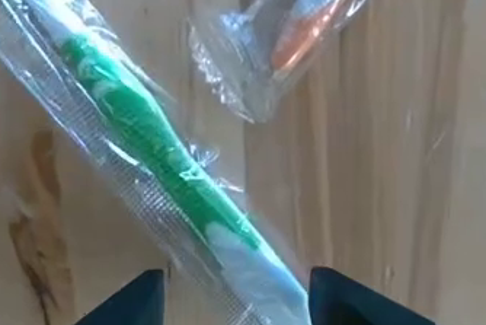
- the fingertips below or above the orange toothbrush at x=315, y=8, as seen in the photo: Below.
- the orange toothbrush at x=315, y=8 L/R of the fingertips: Right.
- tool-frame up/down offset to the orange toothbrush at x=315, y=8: Up: 6.0 centimetres.
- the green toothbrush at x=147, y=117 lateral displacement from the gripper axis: Left: 2.2 centimetres.
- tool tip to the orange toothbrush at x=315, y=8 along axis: 1.6 centimetres.
